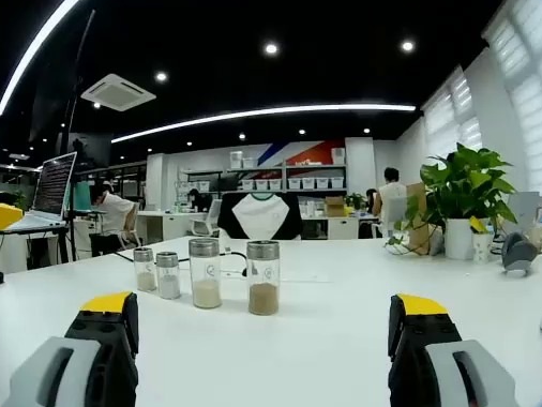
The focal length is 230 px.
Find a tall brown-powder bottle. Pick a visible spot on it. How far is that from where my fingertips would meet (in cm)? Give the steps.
Where the fingertips would meet: pixel (283, 287), depth ~ 12.8 cm
Tall brown-powder bottle: pixel (264, 277), depth ~ 34.0 cm
Forward = object depth - fingertip depth = 34.0 - 12.8 = 21.2 cm
Right of the fingertips ~ -1.2 cm
Down from the fingertips ~ 7.5 cm
Distance = sqrt(forward**2 + right**2 + down**2) = sqrt(21.2**2 + (-1.2)**2 + 7.5**2) = 22.5 cm
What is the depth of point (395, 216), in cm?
220.3
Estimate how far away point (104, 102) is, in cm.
260.2
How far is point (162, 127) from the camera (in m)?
4.131
